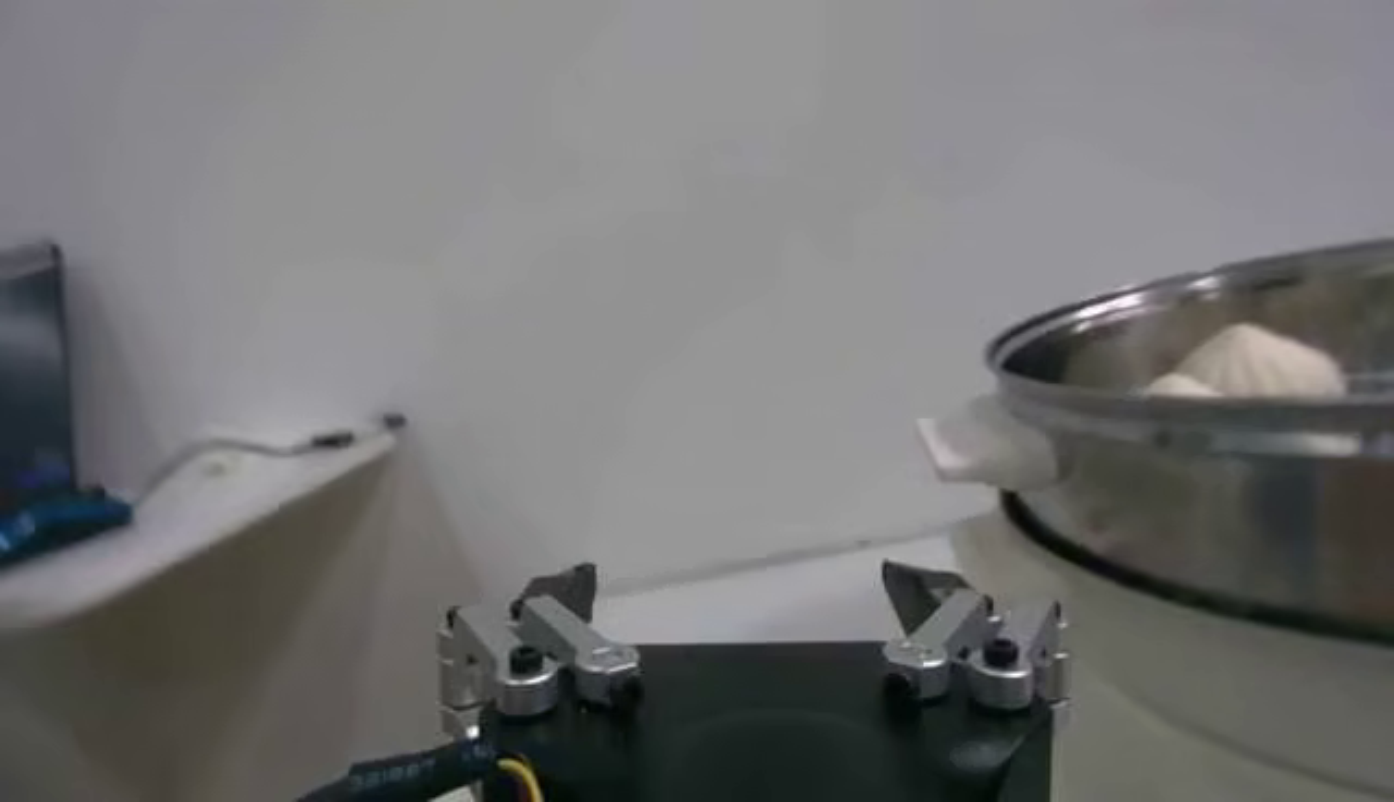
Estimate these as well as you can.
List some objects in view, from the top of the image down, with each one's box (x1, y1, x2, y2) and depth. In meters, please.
1. silver metal steamer pot: [987, 240, 1394, 643]; 0.205 m
2. black monitor: [0, 244, 76, 514]; 0.653 m
3. white steamed bun: [1176, 323, 1346, 397]; 0.346 m
4. white steamed bun: [1141, 373, 1220, 397]; 0.307 m
5. black cable: [131, 412, 407, 508]; 0.632 m
6. white round appliance: [954, 512, 1394, 802]; 0.259 m

